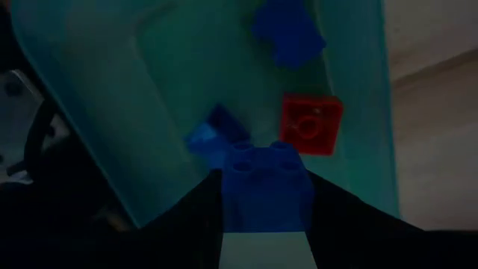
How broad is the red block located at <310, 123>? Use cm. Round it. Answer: 3 centimeters
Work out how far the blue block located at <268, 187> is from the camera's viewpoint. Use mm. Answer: 79 millimeters
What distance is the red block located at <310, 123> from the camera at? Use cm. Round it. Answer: 14 centimeters
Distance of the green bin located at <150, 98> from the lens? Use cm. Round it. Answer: 17 centimeters
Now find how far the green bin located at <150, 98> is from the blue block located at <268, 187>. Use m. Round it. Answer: 0.12 meters
